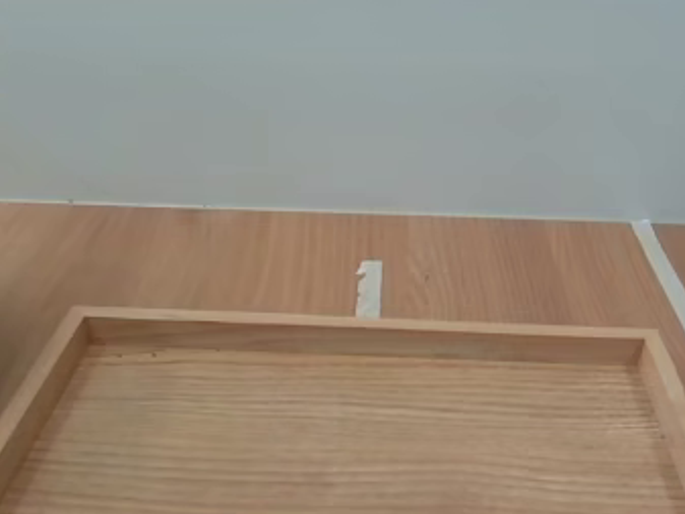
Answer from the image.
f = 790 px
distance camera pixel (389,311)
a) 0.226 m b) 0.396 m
b) 0.396 m
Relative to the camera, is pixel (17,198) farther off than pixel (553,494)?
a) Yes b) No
a) Yes
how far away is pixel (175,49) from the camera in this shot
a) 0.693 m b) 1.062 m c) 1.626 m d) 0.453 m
d) 0.453 m
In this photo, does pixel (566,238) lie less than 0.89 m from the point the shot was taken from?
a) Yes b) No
a) Yes
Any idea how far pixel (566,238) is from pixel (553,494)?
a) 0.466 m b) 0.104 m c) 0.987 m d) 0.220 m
d) 0.220 m
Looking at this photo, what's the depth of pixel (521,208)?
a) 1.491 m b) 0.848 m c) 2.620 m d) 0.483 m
d) 0.483 m
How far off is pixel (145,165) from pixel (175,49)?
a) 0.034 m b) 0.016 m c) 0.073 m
c) 0.073 m
